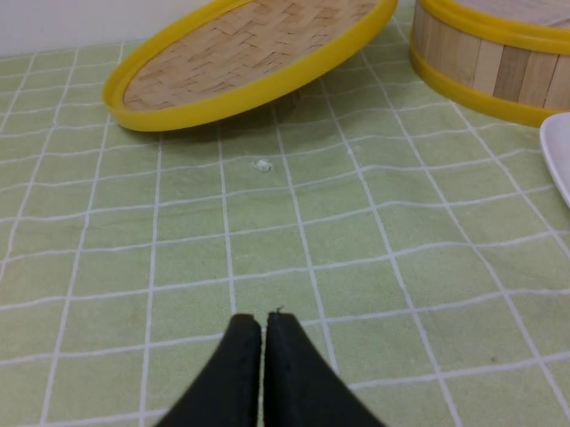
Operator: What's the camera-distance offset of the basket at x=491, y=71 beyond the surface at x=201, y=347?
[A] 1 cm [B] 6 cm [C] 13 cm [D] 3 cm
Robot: C
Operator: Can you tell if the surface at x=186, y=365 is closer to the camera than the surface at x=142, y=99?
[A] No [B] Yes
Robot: B
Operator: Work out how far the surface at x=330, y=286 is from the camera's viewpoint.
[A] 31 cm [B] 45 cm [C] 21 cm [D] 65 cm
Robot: A
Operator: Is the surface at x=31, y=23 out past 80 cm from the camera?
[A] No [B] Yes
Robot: A
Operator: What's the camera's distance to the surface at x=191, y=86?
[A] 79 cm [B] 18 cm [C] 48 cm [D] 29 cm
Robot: C
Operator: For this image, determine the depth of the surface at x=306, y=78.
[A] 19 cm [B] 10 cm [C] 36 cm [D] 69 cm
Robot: C
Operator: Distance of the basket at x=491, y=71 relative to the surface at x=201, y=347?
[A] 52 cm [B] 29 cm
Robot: B
